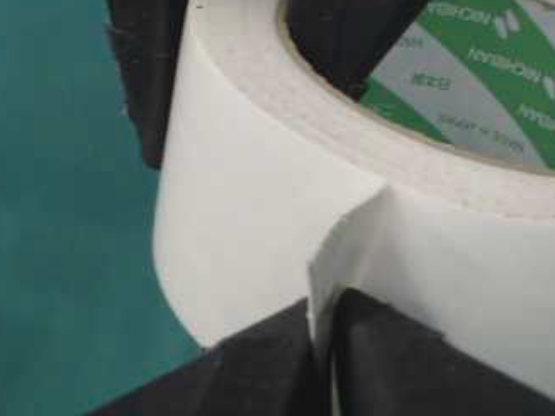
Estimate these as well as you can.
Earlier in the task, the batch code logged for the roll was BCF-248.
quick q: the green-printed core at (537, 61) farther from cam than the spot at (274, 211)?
Yes.
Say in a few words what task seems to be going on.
Peeling tape from a roll
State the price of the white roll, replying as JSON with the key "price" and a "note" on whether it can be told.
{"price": null, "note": "The price can't be told from the photo."}
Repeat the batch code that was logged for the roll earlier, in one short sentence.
The batch code logged for the roll was BCF-248.
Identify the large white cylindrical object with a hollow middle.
It is a roll of white tape.
